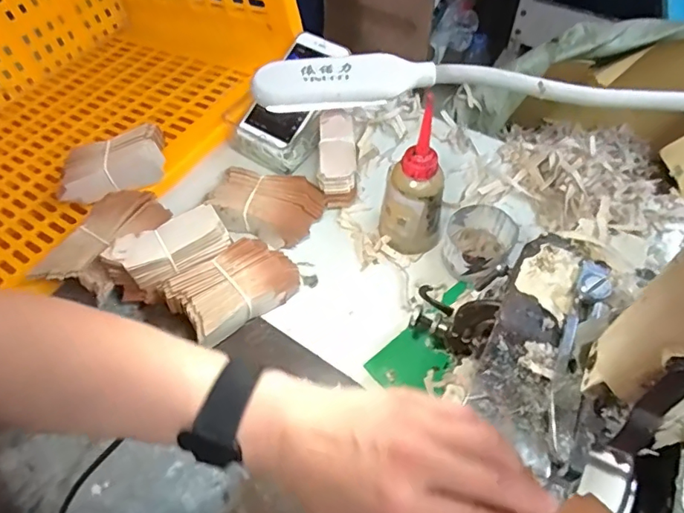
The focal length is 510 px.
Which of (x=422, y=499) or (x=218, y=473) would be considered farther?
(x=218, y=473)

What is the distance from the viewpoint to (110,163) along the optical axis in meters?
0.55

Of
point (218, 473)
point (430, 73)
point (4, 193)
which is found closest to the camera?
point (430, 73)

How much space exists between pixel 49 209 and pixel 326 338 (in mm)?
367

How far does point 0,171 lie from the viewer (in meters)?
0.65

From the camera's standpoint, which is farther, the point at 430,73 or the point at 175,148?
the point at 175,148

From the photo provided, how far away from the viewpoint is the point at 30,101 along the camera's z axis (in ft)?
2.52

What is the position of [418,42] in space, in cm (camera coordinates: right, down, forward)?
(24.3, -67.5, 161.1)

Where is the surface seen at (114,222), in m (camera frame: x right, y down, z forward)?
(-0.226, -0.034, 0.506)

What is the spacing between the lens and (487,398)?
324mm

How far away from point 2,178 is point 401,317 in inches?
20.72

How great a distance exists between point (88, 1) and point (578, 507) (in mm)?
916

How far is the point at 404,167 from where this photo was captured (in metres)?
0.48

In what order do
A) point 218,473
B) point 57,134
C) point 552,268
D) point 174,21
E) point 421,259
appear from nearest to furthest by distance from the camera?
point 552,268 → point 218,473 → point 421,259 → point 57,134 → point 174,21

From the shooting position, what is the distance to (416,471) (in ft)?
0.83

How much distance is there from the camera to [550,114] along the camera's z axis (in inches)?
45.59

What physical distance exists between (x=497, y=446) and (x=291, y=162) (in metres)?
0.43

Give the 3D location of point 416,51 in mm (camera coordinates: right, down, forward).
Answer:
(237, -649, 1617)

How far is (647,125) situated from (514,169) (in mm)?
784

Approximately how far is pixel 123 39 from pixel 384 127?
19.67 inches

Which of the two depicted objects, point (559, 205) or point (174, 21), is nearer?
point (559, 205)

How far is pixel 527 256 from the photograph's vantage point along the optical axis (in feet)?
1.28

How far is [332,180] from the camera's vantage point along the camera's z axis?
0.54 m
